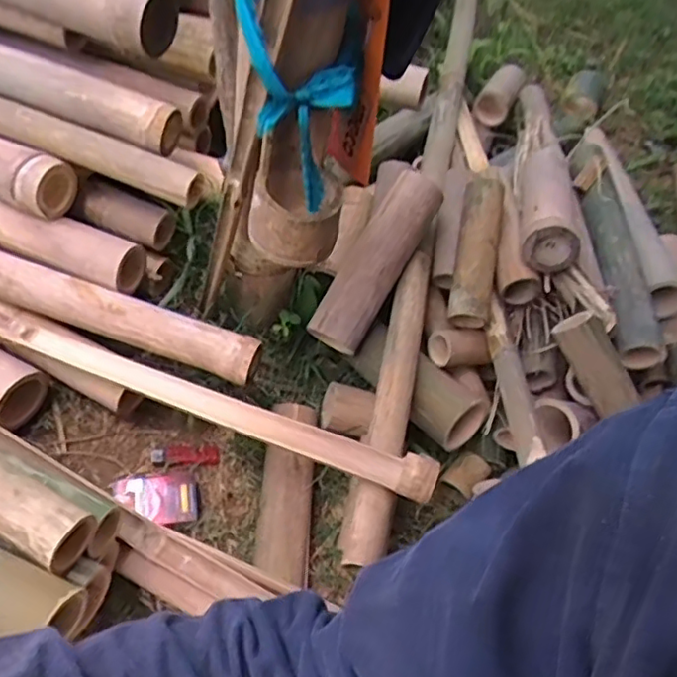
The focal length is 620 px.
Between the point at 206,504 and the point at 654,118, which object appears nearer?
the point at 206,504

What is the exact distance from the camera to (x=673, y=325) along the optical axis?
2.933 feet

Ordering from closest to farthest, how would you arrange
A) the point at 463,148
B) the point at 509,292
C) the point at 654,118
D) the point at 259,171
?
the point at 259,171 → the point at 509,292 → the point at 463,148 → the point at 654,118

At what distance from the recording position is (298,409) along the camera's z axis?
835 mm

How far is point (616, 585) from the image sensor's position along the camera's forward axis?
192mm

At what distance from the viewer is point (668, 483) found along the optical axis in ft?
0.62

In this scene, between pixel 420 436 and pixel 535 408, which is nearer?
pixel 535 408

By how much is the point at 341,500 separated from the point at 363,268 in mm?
310

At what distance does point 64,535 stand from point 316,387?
0.43 meters

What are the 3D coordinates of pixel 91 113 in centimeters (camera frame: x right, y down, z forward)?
(-29.5, -26.9, 74.4)

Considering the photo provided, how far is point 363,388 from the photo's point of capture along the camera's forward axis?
0.89 metres

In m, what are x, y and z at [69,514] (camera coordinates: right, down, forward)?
(-0.230, 0.150, 0.534)

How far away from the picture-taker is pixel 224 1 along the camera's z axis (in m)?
0.55

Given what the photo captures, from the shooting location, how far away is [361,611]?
0.952 ft

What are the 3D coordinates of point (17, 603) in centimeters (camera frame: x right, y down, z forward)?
(-24.9, 20.6, 48.4)

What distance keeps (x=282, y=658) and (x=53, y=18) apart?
78.5 centimetres

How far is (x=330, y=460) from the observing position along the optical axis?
0.66 metres

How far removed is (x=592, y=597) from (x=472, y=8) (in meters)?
1.73

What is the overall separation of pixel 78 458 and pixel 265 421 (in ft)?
0.88

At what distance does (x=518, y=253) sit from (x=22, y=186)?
0.62 meters

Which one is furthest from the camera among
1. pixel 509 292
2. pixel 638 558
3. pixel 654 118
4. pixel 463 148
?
pixel 654 118

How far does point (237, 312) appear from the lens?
0.84 meters
